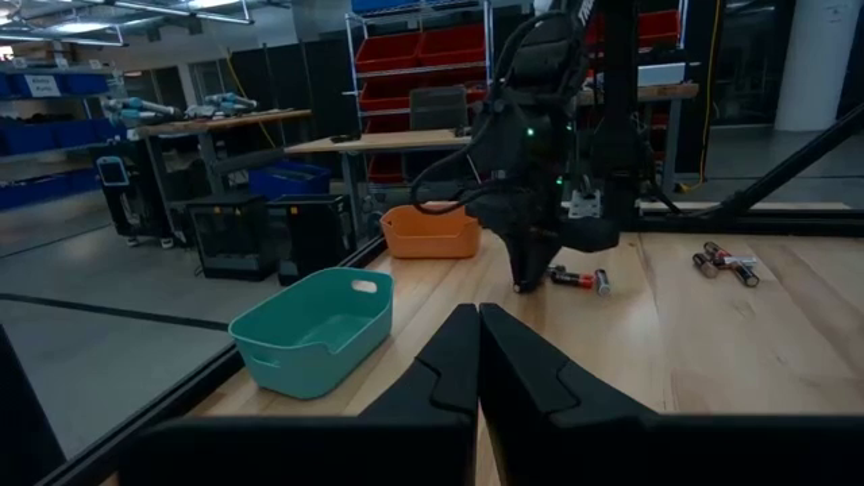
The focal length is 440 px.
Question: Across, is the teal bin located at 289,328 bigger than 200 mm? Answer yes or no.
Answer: no

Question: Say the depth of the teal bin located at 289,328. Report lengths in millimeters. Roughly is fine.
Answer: 451 mm

